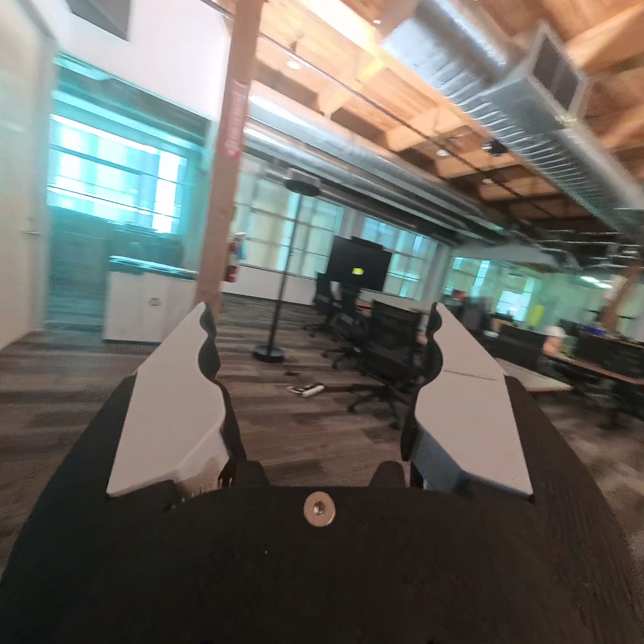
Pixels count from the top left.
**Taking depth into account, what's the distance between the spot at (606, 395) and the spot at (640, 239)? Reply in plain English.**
That's roughly 2.68 m.

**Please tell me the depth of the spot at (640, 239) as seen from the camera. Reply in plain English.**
Its depth is about 4.06 m.

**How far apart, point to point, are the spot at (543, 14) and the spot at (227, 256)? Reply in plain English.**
Somewhere around 3.15 m.

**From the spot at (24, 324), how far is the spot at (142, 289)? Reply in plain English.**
Roughly 0.98 m.

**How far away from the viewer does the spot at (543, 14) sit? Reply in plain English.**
It's about 2.15 m away.

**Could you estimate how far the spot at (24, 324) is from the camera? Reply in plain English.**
Maybe 2.39 m.

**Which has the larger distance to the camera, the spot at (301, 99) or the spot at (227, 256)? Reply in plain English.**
The spot at (301, 99) is further.

